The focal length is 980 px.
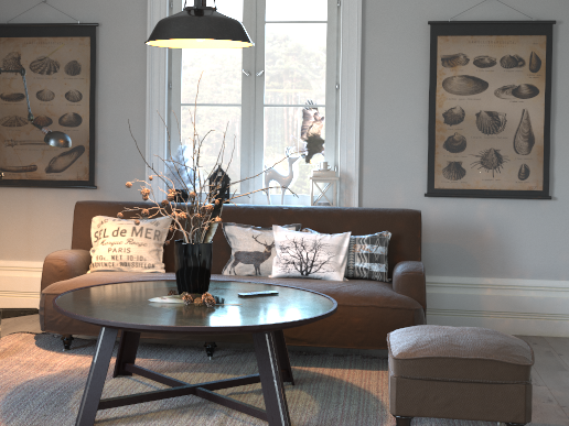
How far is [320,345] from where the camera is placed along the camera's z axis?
17.2 ft

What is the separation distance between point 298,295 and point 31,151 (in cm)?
277

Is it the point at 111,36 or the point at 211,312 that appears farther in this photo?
the point at 111,36

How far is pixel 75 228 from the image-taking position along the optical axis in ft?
19.9

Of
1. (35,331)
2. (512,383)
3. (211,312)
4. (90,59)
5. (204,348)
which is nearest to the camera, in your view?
(512,383)

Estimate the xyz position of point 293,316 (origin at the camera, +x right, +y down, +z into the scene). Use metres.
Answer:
(0.04, 0.44, 4.17)

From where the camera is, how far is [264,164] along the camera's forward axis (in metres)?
6.58

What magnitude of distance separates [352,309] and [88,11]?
288cm

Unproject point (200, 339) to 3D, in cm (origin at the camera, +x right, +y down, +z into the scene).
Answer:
(-46, 68, 530)

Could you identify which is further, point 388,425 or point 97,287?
point 97,287

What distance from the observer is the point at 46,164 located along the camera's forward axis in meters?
6.65

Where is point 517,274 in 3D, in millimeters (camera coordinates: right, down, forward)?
(1492, 392, 6439)

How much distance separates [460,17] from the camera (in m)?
6.35

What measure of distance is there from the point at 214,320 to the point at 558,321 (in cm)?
313

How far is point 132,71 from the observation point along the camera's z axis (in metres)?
6.58

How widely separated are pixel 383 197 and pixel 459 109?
0.75 m

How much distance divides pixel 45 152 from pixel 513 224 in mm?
3156

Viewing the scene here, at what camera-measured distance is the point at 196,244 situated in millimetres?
4421

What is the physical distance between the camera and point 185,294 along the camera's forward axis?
172 inches

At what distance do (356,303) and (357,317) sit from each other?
0.08 meters

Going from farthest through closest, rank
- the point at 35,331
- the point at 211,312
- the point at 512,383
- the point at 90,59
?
the point at 90,59 > the point at 35,331 > the point at 211,312 > the point at 512,383

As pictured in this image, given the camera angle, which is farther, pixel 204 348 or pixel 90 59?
pixel 90 59

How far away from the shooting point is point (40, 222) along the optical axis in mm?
6718
